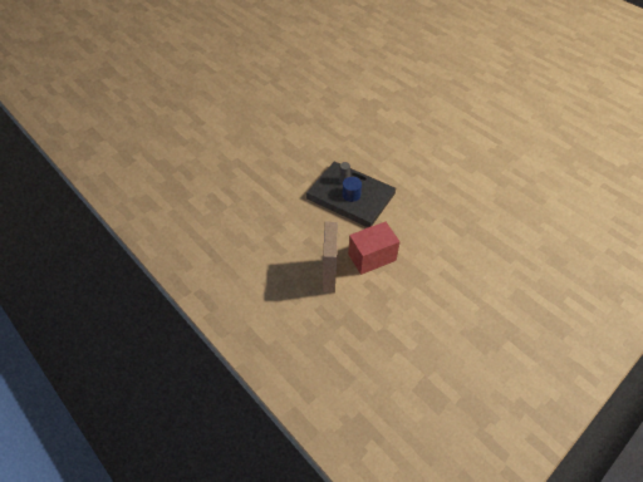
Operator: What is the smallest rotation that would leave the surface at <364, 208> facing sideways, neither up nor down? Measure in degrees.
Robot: 90 degrees
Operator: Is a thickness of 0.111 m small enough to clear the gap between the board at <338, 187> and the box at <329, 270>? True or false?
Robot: false
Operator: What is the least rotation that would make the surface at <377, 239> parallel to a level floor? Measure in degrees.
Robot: 0 degrees
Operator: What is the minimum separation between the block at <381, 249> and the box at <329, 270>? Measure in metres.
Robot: 0.019 m
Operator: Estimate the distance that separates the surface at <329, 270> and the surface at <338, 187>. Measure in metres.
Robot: 0.183 m
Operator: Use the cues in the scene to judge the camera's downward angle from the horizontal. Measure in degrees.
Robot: 53 degrees
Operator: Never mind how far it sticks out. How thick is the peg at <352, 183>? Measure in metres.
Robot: 0.028 m
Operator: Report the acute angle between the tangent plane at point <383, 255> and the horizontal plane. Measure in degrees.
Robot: 89 degrees
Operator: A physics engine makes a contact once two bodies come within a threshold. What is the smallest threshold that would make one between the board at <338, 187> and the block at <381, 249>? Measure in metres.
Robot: 0.027 m
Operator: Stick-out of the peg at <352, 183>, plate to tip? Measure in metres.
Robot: 0.025 m
